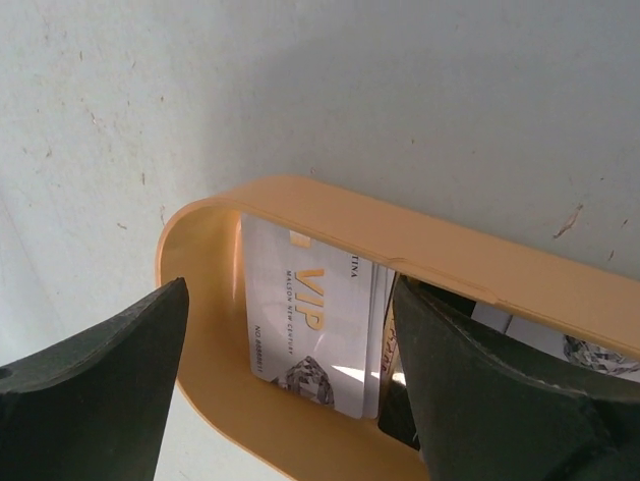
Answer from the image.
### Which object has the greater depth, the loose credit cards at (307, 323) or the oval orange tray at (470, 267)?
loose credit cards

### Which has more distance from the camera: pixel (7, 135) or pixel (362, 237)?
pixel (7, 135)

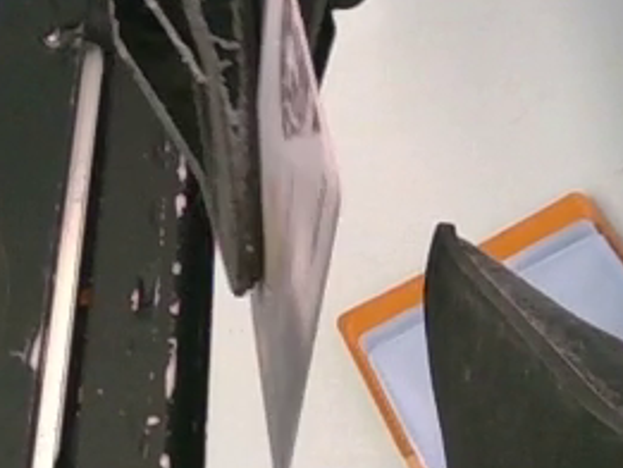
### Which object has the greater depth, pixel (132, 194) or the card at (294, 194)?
pixel (132, 194)

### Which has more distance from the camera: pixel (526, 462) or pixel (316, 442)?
pixel (316, 442)

